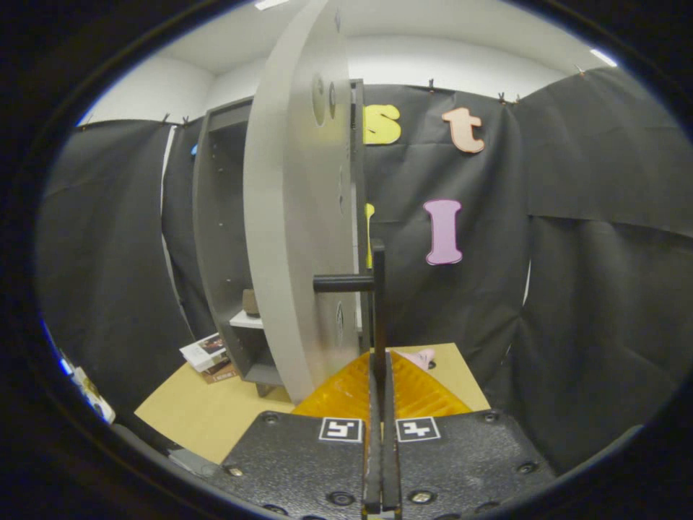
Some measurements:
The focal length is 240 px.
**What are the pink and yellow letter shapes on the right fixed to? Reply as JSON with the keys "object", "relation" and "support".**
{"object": "letter shapes", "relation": "on", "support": "black curtain"}

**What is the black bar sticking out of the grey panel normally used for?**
pulling the door open or closed

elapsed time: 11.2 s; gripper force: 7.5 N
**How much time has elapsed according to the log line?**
11.2 s

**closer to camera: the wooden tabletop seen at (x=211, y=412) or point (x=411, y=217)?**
I'd say the wooden tabletop seen at (x=211, y=412).

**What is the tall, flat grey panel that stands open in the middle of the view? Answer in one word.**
door

